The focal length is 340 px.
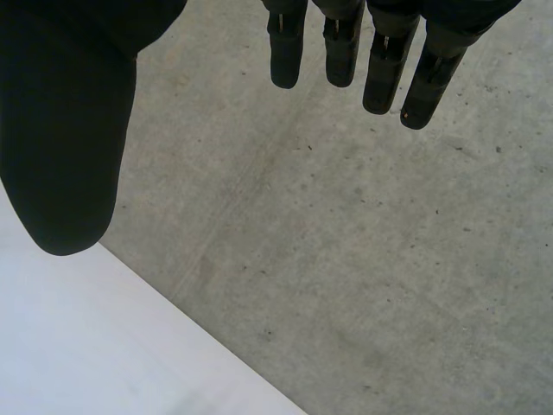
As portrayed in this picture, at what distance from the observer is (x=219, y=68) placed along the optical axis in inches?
29.02

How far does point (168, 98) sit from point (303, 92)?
303mm

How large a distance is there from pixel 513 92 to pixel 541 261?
300 millimetres

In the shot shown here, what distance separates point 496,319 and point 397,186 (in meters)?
0.282

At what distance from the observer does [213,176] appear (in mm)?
720

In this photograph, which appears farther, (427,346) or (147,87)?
(147,87)

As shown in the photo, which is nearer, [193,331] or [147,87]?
[193,331]

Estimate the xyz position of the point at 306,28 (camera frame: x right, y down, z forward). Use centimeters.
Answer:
(6.8, -36.3, 70.0)

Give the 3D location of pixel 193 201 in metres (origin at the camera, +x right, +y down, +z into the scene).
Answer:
(-0.171, -0.008, 0.725)

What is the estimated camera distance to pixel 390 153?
25.27 inches

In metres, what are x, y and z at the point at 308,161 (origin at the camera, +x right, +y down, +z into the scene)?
(0.068, -0.086, 0.676)

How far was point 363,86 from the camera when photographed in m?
0.662

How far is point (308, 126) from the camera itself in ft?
2.238

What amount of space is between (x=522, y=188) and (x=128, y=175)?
30.81 inches

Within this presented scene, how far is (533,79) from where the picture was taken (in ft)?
1.952

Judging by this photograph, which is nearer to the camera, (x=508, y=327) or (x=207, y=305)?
(x=508, y=327)

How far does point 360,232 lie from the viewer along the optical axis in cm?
64.3

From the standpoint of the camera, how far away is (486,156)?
23.76 inches

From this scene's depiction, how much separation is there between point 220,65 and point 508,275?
68.8cm

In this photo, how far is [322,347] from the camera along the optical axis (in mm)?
641

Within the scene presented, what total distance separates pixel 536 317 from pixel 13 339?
0.769 metres
